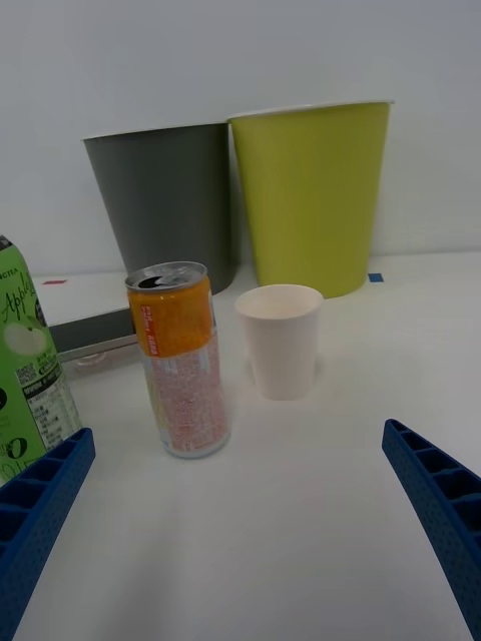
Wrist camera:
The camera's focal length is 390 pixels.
- Putting the paper cup into the spot the green bottle seen at [31, 361] currently occupies means moving it which way in the image, left or right?
- Left.
- To bring the paper cup horizontally closer to the green bottle seen at [31, 361], is moving it leftward in the image the wrong way?
- No.
